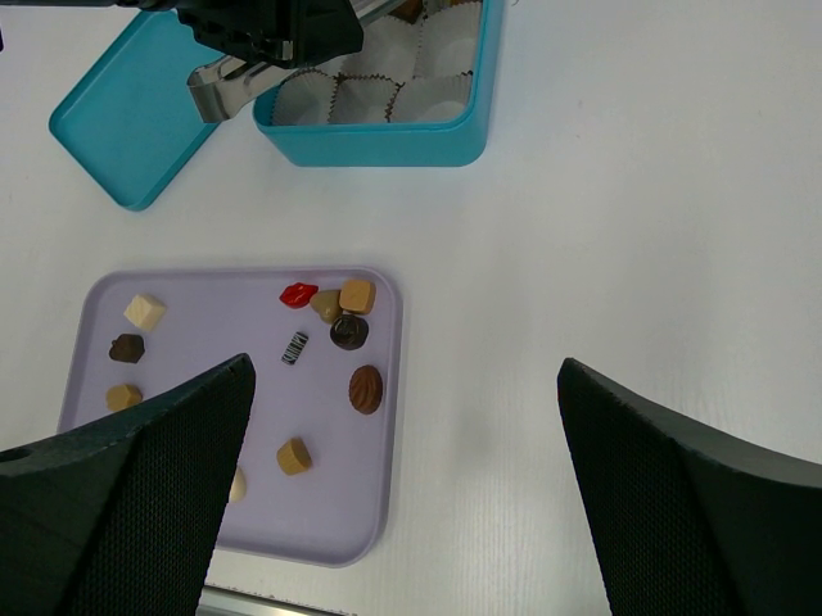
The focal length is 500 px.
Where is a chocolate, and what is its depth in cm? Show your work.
Pixel: (349, 330)
Edge pixels: (333, 324), (365, 340)
Span in the image = sqrt((365 - 333)^2 + (340 - 324)^2) = 36 px
Real span: about 2.8 cm
Depth = focal length * real span / span in the image = 500 * 2.8 / 36 = 38.9 cm
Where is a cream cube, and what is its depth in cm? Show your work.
Pixel: (147, 308)
Edge pixels: (135, 325), (154, 298)
Span in the image = sqrt((154 - 135)^2 + (325 - 298)^2) = 33 px
Real span: about 2.8 cm
Depth = focal length * real span / span in the image = 500 * 2.8 / 33 = 42.4 cm
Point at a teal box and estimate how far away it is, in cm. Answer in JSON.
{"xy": [420, 144], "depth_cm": 37.9}
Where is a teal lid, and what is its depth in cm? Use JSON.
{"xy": [130, 122], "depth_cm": 52.0}
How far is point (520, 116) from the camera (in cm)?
40.1
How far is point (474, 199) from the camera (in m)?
0.396
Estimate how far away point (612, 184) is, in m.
0.369
